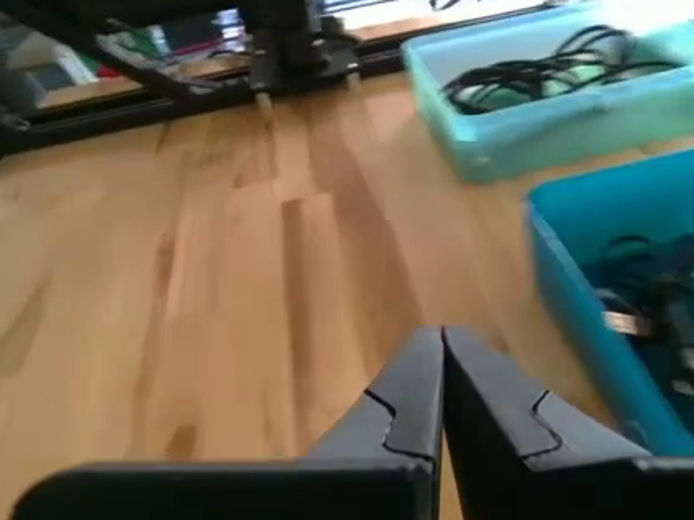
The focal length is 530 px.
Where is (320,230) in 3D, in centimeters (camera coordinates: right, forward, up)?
(-2.0, 43.7, 2.4)

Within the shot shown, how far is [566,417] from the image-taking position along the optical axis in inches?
2.57

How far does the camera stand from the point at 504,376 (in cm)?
7.8

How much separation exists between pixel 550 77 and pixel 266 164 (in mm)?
293

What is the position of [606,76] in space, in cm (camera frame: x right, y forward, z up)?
(23.5, 45.9, 16.7)

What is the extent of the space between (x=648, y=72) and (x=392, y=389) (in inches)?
21.73

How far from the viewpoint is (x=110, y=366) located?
1.209 feet

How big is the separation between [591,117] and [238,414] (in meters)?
0.343

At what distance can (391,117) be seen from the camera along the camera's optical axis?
560mm

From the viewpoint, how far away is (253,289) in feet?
1.307

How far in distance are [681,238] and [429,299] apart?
177mm

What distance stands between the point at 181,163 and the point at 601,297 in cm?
42.9

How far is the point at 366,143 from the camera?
0.528 meters

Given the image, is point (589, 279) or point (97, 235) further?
point (97, 235)

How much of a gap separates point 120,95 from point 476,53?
0.440 m

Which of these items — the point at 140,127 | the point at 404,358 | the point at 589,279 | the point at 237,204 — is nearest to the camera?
the point at 404,358

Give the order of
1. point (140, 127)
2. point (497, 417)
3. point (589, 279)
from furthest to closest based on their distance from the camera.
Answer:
point (140, 127) > point (589, 279) > point (497, 417)

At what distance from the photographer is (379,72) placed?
2.109ft

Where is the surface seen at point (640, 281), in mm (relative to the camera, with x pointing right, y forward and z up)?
(190, 327, -14)

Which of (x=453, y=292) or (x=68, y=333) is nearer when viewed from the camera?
(x=453, y=292)

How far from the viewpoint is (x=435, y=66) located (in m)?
0.547

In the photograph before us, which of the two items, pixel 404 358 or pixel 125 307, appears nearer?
pixel 404 358

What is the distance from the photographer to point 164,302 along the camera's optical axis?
406 mm
